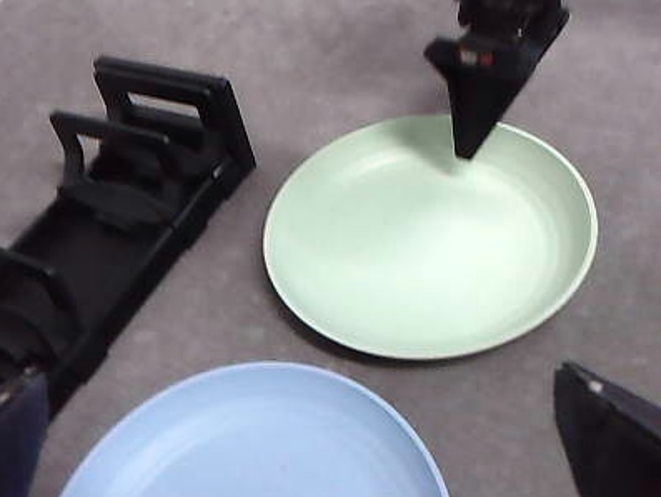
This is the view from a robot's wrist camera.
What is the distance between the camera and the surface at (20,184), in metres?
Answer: 0.599 metres
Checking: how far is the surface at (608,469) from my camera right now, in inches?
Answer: 4.4 inches
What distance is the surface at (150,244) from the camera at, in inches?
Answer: 19.9 inches
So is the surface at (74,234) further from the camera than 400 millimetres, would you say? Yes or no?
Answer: yes
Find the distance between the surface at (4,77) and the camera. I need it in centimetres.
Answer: 71.2 centimetres
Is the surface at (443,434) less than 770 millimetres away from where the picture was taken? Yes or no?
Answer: yes
